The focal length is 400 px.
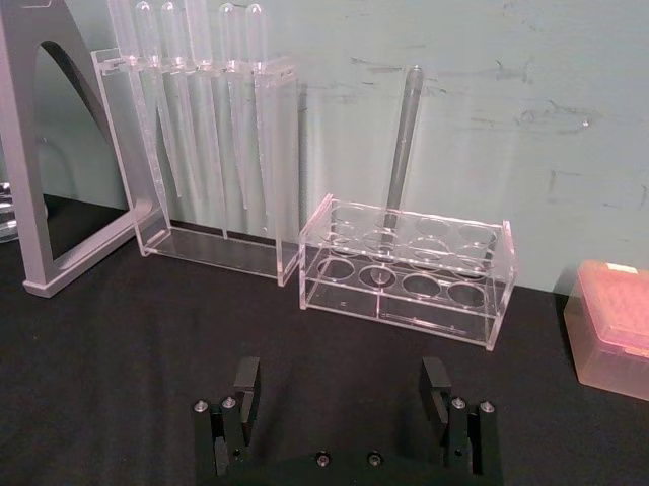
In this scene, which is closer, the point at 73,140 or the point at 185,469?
the point at 185,469

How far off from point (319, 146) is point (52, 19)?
230 millimetres

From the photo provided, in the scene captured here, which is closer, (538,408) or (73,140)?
(538,408)

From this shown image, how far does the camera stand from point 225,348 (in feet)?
0.975

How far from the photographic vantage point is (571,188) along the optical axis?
0.314 m

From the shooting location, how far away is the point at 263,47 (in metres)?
0.287

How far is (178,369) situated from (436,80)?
11.30 inches

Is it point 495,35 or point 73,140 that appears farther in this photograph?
point 73,140

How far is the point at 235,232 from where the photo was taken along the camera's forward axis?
1.441 ft

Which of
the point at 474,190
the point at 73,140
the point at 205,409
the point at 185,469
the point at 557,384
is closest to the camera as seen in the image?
the point at 205,409

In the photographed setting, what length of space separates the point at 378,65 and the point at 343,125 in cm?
5.7

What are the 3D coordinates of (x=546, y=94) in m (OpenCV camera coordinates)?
(0.162, -0.108, 0.287)

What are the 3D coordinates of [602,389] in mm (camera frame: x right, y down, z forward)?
(195, 102, 275)

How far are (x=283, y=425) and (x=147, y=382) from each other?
10.0 cm

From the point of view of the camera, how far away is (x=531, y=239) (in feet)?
1.130

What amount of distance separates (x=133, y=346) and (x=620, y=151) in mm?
388

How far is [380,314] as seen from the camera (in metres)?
0.329

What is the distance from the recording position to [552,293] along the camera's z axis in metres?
0.363

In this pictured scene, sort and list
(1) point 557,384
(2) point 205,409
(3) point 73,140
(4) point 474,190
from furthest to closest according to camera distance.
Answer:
1. (3) point 73,140
2. (4) point 474,190
3. (1) point 557,384
4. (2) point 205,409

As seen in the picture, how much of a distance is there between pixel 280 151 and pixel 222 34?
0.098 m

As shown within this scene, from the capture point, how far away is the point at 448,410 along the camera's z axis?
13.7 cm

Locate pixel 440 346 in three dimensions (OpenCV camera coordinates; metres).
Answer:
(0.090, 0.079, 0.304)

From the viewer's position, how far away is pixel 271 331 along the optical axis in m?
0.314
